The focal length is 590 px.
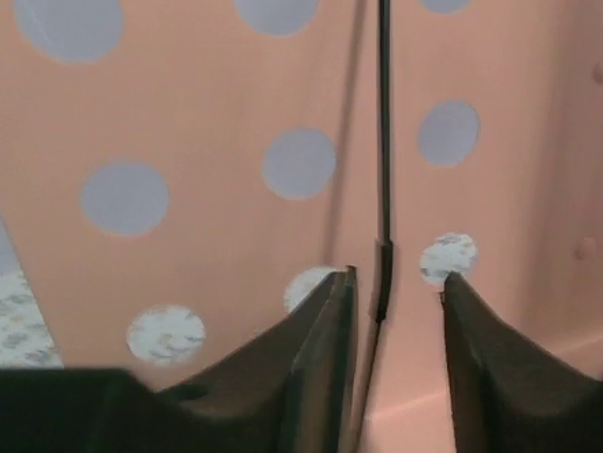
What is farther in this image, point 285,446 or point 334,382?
point 334,382

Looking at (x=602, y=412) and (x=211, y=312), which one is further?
(x=211, y=312)

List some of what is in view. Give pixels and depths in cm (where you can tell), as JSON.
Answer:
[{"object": "stand", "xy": [193, 88], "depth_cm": 14.0}, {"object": "thin black wire", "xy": [384, 74]}]

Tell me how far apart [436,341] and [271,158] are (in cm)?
8.7

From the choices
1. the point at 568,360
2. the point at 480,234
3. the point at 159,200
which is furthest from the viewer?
the point at 568,360

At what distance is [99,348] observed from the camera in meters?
0.164

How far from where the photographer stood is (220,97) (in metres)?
0.142

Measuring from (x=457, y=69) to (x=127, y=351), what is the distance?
11.5cm

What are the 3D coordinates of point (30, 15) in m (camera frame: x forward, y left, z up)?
(0.127, 0.053, 0.042)

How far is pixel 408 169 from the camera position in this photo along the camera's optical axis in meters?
0.163

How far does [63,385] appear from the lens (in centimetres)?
3.7

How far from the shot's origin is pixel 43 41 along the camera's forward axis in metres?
0.129

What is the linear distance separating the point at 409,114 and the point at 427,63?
1.4cm

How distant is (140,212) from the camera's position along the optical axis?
0.150 m

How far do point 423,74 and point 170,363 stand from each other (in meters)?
0.104

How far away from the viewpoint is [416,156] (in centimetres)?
16.2

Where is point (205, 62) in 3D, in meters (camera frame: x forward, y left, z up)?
(0.138, 0.021, 0.037)

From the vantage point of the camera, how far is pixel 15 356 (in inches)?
30.64
